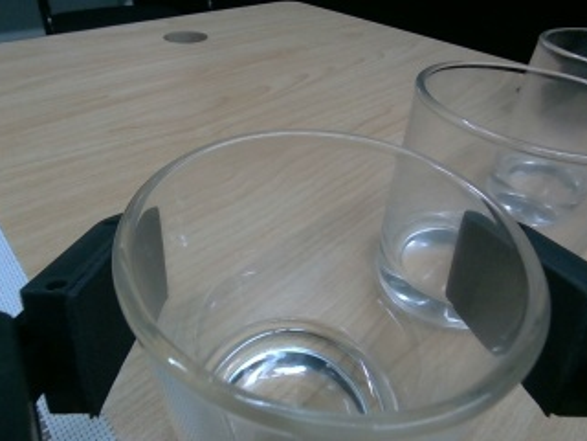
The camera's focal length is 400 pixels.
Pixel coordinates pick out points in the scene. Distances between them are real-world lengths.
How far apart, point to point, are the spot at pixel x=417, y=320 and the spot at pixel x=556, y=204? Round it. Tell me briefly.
Roughly 0.05 metres.
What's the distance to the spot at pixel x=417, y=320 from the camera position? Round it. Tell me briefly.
It's 0.11 metres away.
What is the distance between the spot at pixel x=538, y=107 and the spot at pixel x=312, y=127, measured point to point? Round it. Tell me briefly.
Best guess: 0.15 metres.
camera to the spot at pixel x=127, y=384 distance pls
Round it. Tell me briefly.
Depth: 0.13 metres.
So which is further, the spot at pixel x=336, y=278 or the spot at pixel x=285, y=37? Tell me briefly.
It's the spot at pixel x=285, y=37.
